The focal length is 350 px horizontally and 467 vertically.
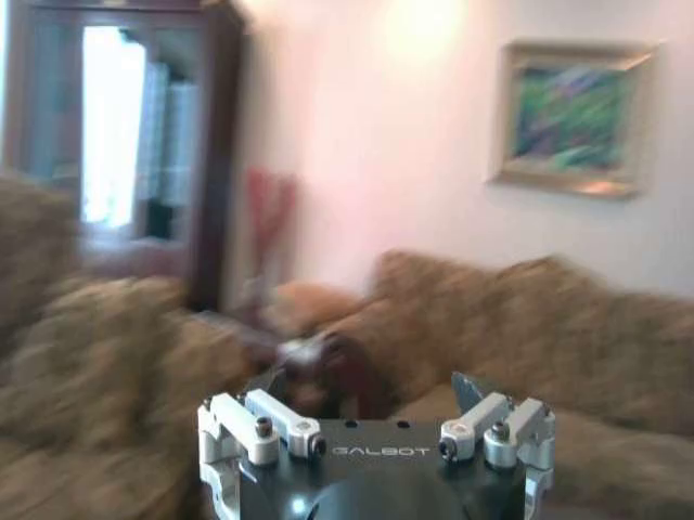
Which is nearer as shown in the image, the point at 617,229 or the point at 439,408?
the point at 439,408

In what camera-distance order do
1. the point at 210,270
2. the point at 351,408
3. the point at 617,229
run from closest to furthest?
the point at 351,408
the point at 617,229
the point at 210,270

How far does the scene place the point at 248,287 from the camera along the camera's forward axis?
7.652 feet

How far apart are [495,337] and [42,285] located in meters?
1.94

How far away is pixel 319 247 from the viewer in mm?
2417

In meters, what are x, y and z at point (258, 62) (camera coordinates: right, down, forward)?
(-0.677, -1.094, 2.564)

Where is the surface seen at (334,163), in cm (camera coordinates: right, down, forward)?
(-11.7, -50.9, 240.7)

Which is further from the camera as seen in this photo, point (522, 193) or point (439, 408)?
point (522, 193)

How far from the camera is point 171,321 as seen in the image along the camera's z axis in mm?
1045

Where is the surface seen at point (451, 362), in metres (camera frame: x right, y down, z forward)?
(0.526, 0.395, 1.856)

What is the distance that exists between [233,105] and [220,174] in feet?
1.28

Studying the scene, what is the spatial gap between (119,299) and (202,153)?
128.3cm

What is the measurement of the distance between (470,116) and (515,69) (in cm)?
32.4

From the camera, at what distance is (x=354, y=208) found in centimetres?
236.8

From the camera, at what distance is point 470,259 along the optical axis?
2.19 meters

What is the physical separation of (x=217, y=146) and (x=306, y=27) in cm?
88.7

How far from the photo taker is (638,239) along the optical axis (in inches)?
78.43

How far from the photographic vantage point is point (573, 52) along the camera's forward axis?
2.06 metres

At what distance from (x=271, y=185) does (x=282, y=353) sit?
3.559 ft

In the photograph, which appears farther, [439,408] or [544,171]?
[544,171]

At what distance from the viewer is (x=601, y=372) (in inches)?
68.31

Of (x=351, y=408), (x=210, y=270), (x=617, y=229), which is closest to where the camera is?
(x=351, y=408)

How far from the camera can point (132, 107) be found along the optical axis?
2.31m
